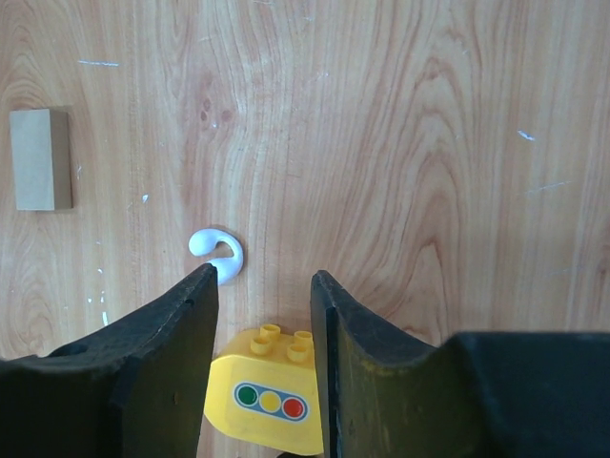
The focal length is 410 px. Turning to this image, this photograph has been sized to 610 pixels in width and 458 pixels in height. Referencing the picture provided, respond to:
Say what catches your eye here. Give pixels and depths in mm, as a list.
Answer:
- loose white earbud (218, 253): 197 mm
- plain tan rectangular block (41, 157): 194 mm
- tabletop (451, 144): 177 mm
- rounded yellow plastic toy brick (268, 401): 168 mm

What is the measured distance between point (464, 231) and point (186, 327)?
0.425 ft

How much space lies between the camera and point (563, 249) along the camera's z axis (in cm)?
17.5

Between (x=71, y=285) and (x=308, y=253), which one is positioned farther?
(x=71, y=285)

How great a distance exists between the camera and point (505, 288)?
18.0cm

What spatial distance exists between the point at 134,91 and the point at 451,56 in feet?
0.479

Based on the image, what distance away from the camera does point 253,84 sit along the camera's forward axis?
186 millimetres

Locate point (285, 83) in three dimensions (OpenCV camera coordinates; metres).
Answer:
(-0.009, -0.066, 0.184)

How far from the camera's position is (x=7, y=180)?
21.2 centimetres

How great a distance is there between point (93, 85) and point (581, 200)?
228 millimetres

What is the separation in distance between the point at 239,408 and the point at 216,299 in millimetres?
56

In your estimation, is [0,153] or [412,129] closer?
[412,129]

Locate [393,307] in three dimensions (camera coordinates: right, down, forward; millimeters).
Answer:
(40, 36, 189)

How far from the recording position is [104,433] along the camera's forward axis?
0.057 meters

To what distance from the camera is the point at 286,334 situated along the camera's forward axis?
190mm

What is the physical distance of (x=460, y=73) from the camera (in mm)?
173

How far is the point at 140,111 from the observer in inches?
7.70

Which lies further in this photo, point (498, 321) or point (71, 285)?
point (71, 285)
